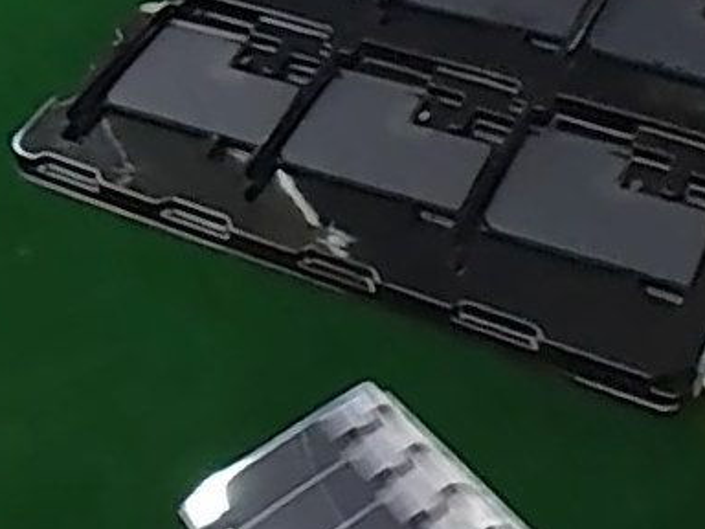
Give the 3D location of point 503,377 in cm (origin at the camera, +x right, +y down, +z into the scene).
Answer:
(5.9, 4.4, 43.1)

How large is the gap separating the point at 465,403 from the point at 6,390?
0.601 feet

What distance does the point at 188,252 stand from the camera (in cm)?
47.9

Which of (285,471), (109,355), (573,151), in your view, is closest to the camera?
(285,471)

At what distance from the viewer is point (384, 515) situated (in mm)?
395

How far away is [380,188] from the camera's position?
48.6 cm

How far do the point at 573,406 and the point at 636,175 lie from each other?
4.82 inches

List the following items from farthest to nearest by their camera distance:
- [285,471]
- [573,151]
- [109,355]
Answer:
[573,151] > [109,355] > [285,471]

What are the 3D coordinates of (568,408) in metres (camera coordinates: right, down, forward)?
(0.083, 0.055, 0.425)

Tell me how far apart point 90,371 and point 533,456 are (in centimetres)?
17.9

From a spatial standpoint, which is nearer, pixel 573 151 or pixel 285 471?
pixel 285 471

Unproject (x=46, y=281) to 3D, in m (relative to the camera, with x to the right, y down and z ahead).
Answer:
(-0.132, 0.008, 0.475)

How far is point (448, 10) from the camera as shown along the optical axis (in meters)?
0.566

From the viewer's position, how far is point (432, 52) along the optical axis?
0.547 meters

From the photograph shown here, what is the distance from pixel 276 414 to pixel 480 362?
0.270ft

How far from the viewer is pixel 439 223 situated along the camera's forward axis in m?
0.475

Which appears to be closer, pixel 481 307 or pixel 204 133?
pixel 481 307

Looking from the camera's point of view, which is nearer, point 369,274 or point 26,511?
point 26,511

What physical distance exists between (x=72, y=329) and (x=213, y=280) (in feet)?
0.204

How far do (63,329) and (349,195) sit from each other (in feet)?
0.445

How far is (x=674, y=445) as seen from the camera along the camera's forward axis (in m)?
0.415

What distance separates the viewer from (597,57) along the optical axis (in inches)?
21.39

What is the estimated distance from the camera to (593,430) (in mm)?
420
